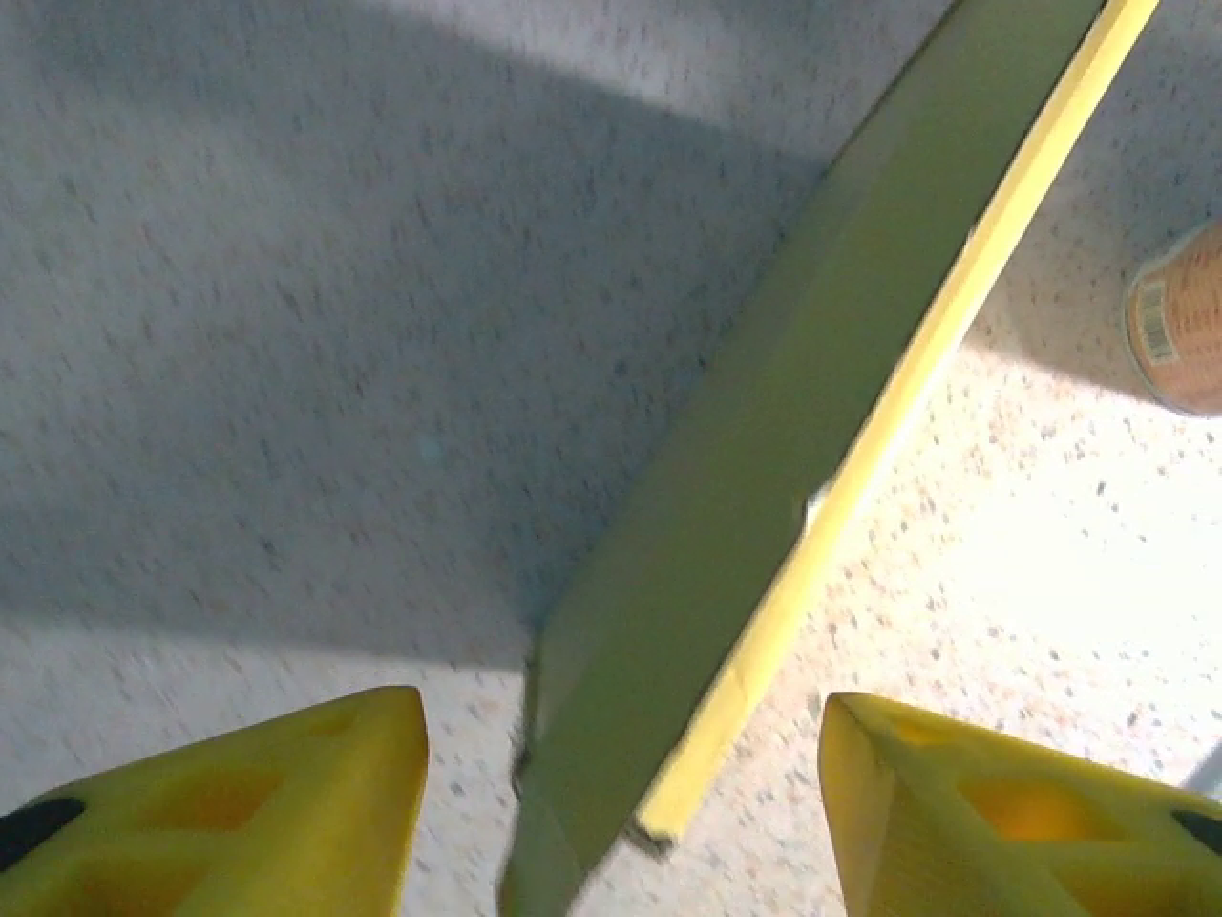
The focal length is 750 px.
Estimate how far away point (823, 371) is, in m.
0.132
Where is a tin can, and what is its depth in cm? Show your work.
Position in the image: (1184, 344)
Opposite edges: (1173, 245), (1173, 407)
Size in pixels = 407 - 245 = 162 px
Physical size ≈ 5.9 cm
Distance = focal length · physical size / size in pixels = 750 · 5.9 / 162 = 27.3 cm
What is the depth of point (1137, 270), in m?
0.280
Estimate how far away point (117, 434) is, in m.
0.251
